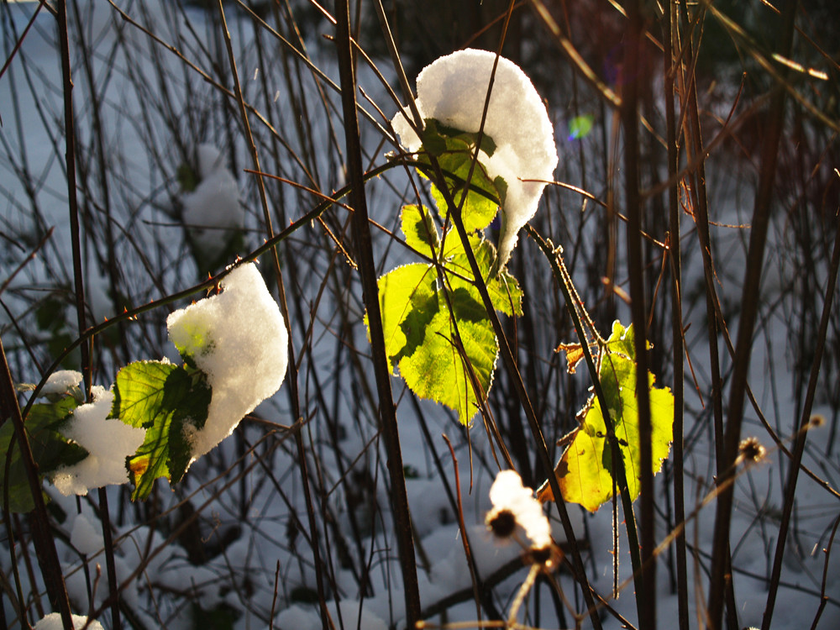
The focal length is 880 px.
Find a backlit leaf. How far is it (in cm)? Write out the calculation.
Location: (592, 439)
Edges: (584, 506), (631, 327)
Size in pixels = sqrt((631 - 584)**2 + (506 - 327)**2) = 185 px
True size ~ 7.3 cm
Depth = focal length * true size / size in pixels = 880 * 7.3 / 185 = 34.7 cm
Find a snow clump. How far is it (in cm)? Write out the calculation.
Location: (502, 124)
Edges: (448, 55), (536, 210)
Size in pixels = sqrt((536 - 448)**2 + (210 - 55)**2) = 178 px
True size ~ 6.5 cm
Depth = focal length * true size / size in pixels = 880 * 6.5 / 178 = 32.1 cm
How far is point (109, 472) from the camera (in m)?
0.354
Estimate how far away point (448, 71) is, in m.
0.327
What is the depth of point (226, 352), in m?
0.326
